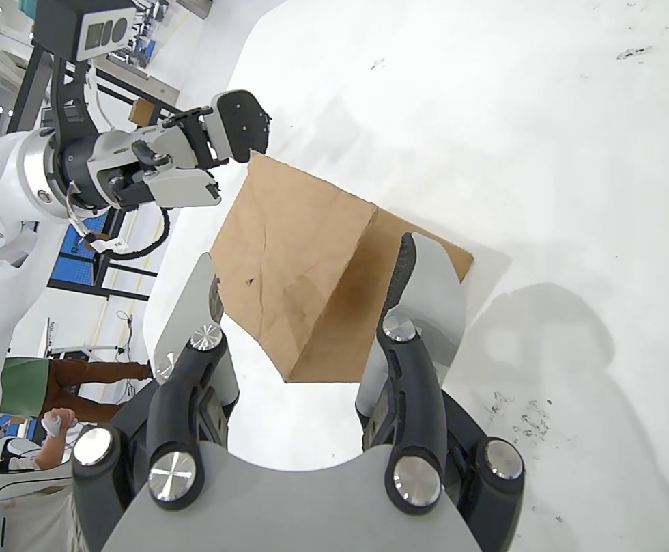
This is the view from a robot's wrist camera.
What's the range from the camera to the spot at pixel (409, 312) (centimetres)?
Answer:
9.5 cm from the camera.
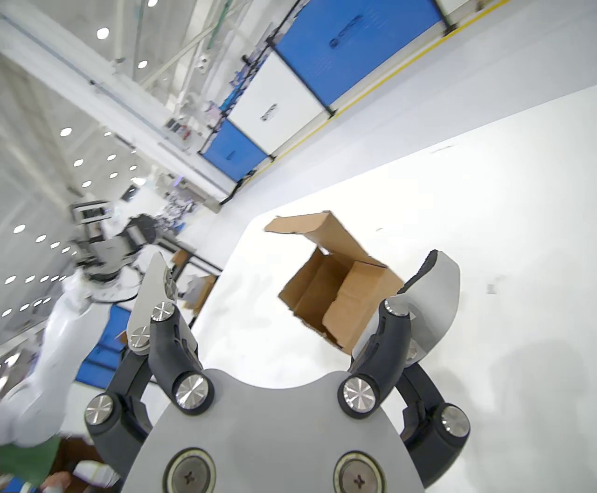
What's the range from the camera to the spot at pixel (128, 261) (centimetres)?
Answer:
41.1 cm from the camera.
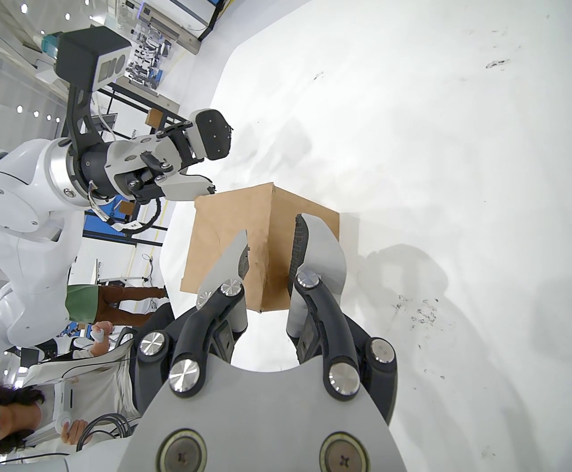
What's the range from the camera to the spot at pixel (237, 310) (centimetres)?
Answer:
8.4 cm from the camera.
